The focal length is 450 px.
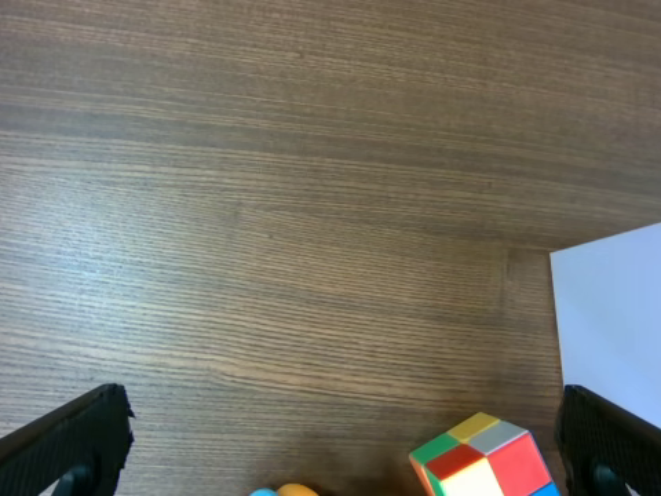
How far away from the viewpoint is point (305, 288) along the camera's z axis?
0.840 feet

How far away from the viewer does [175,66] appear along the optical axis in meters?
0.27

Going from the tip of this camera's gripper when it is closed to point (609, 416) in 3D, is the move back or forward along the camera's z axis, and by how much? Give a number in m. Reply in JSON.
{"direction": "back", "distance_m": 0.020}

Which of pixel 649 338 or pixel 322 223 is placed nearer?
pixel 649 338

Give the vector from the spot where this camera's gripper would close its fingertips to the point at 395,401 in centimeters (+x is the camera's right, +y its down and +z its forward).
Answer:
(3.5, 5.2, 15.4)

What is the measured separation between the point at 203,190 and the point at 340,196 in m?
0.08

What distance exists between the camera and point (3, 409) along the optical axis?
0.751 feet

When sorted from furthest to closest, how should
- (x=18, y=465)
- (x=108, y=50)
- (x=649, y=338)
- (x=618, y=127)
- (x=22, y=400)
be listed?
(x=618, y=127) > (x=108, y=50) > (x=22, y=400) > (x=649, y=338) > (x=18, y=465)

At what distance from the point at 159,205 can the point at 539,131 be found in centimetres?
24.4

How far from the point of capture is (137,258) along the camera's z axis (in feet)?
0.82

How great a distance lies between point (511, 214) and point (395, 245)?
0.08 metres

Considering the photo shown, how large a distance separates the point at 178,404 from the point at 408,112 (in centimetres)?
21.8

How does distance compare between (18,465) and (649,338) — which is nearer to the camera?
(18,465)

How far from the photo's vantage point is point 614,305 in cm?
21.4

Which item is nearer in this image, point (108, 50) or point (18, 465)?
point (18, 465)

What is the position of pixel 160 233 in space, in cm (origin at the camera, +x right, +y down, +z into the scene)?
(-9.5, -0.8, 25.3)

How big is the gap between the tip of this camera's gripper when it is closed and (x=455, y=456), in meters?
0.15

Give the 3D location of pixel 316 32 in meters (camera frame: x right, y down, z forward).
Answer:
(-0.009, -0.139, 0.287)

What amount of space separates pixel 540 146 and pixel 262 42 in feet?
0.63

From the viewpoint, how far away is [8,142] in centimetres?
25.4

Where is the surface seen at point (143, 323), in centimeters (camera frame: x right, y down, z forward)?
(-10.0, 4.0, 24.4)

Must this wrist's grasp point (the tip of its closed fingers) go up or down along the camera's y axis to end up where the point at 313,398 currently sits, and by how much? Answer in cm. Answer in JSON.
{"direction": "down", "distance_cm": 4.9}

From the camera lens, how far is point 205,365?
9.56 inches

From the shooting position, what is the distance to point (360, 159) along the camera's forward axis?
0.899ft

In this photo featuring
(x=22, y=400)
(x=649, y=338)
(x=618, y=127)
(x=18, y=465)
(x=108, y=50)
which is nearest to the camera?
(x=18, y=465)

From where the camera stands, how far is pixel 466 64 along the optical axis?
0.29 m

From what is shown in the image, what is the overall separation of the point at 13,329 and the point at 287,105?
0.638 ft
